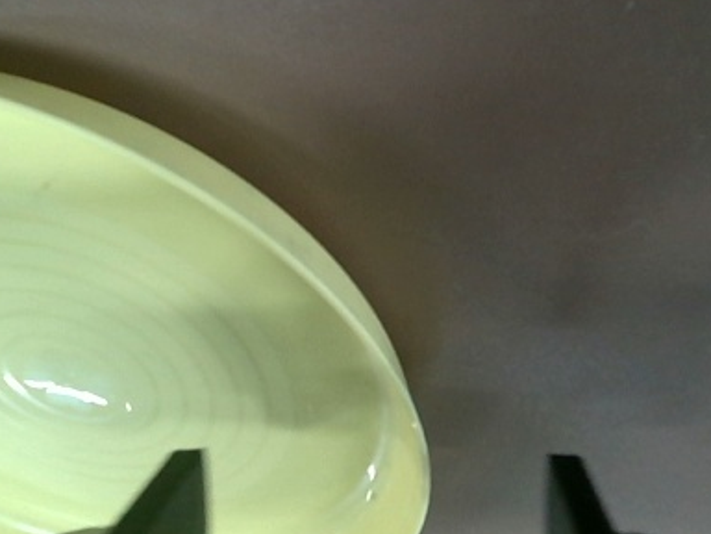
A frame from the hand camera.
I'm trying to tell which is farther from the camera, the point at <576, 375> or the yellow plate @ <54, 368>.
the yellow plate @ <54, 368>
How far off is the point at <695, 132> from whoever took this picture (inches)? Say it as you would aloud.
five inches
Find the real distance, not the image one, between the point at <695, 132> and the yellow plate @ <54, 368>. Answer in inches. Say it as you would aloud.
six inches
